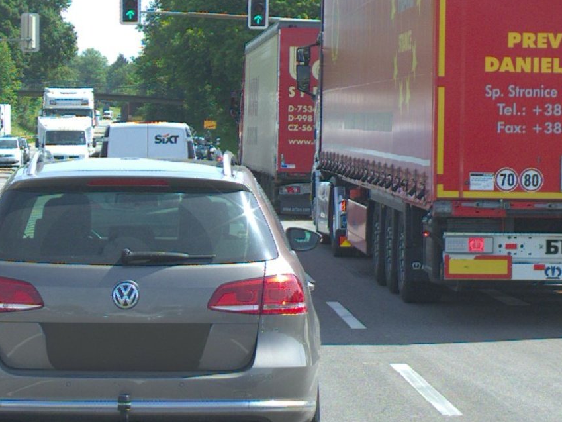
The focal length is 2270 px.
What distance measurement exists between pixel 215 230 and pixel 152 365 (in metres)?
0.65

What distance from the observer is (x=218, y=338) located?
9.50 meters

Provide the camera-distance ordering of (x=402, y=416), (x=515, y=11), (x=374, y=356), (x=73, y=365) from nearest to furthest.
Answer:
(x=73, y=365), (x=402, y=416), (x=374, y=356), (x=515, y=11)

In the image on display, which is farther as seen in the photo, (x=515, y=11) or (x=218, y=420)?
(x=515, y=11)

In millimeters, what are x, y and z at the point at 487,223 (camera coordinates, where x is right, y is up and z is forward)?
(1708, -104, 18875)

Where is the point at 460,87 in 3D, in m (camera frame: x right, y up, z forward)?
(1.43, 0.97, 18.13)

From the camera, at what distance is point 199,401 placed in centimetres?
933

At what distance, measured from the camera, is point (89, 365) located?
9387 mm

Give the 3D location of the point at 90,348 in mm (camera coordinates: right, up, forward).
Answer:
(-789, -567, 9376)

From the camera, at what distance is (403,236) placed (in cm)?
2409

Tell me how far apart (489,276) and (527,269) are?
0.33 m

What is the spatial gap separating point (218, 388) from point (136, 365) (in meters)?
0.35

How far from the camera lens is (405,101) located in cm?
2298

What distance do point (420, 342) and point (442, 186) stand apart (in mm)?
1862

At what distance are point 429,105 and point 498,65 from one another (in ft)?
8.18

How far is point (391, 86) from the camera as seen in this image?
24293 mm

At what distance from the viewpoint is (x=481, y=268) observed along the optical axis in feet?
61.4

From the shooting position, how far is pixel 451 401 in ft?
44.8

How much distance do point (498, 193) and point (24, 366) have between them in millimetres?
9533

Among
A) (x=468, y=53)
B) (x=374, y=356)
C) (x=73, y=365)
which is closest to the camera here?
(x=73, y=365)

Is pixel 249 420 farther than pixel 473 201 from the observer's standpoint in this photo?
No

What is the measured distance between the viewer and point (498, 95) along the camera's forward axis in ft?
60.6

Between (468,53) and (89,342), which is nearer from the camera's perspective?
(89,342)
